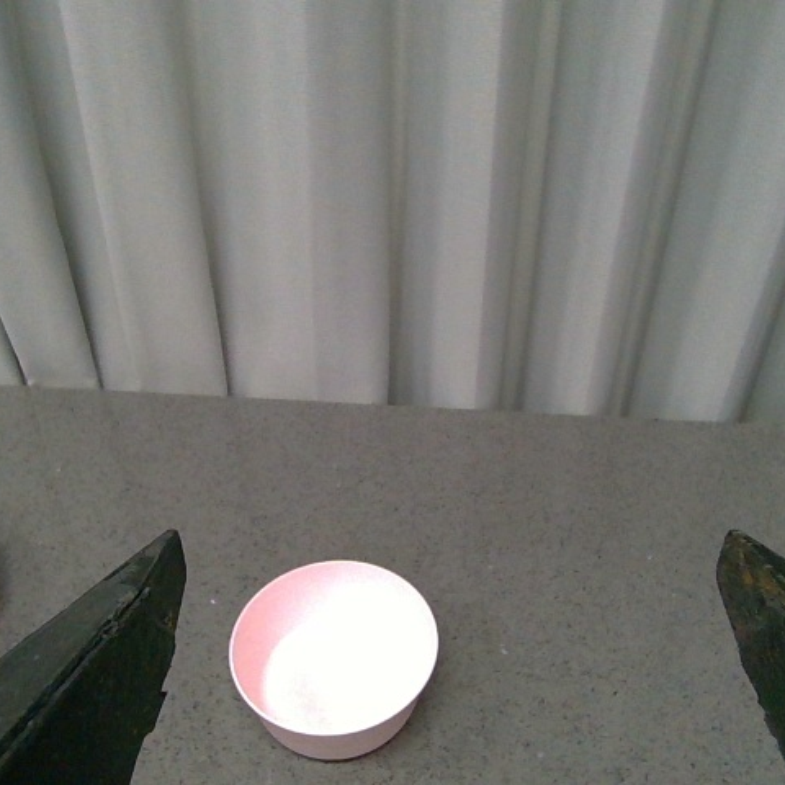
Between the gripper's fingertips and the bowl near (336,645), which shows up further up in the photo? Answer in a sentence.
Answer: The gripper's fingertips are further up in the photo.
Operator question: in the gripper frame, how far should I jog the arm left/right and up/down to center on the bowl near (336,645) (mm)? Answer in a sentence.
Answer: The sideways and vertical offset from the gripper's axis to the bowl near (336,645) is 41 millimetres left and 287 millimetres down.
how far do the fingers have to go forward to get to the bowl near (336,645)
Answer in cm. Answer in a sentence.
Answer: The bowl near (336,645) lies ahead of the gripper tips, along the gripper axis, by 21.7 centimetres.
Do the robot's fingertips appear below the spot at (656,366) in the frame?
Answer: Yes.
